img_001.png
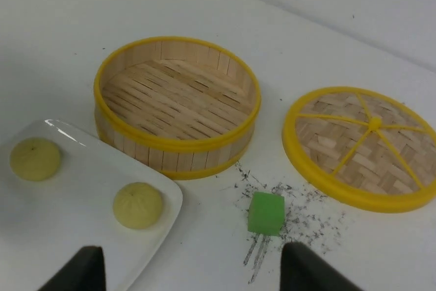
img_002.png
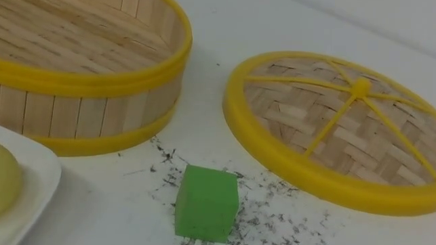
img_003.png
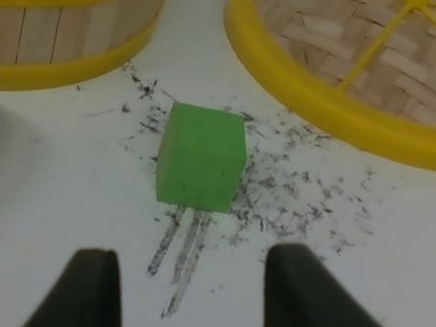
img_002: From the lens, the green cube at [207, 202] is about 38.9 centimetres away.
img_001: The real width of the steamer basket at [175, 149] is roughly 22.6 centimetres.
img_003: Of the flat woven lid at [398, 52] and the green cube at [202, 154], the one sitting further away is the flat woven lid.
